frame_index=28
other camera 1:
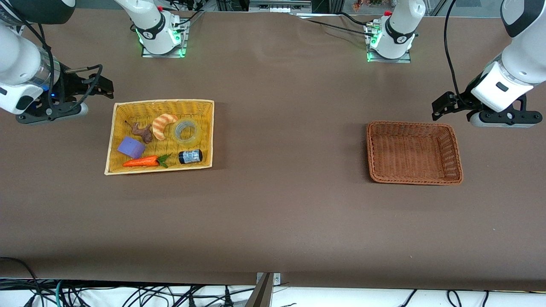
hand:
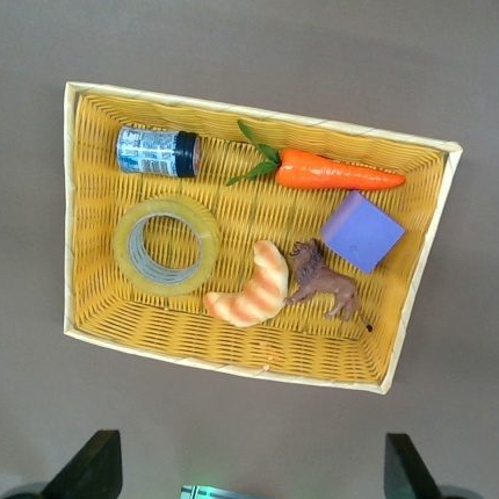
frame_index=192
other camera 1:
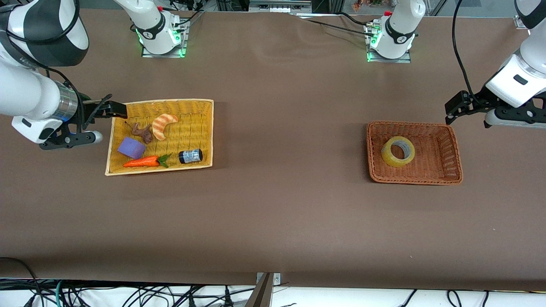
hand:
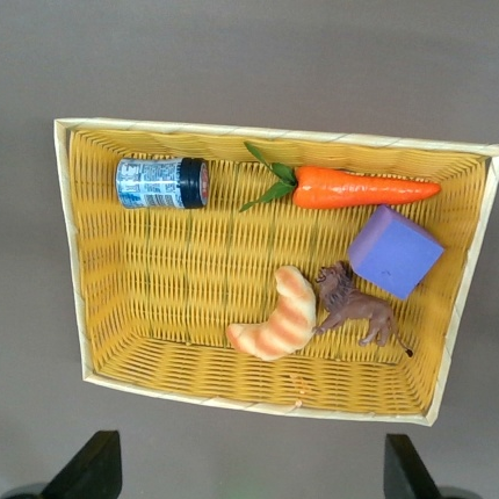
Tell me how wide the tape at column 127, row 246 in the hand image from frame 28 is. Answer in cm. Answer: Around 12 centimetres.
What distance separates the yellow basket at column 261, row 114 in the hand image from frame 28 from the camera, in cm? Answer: Around 43 centimetres.
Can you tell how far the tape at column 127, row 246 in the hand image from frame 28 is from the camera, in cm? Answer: Around 49 centimetres.
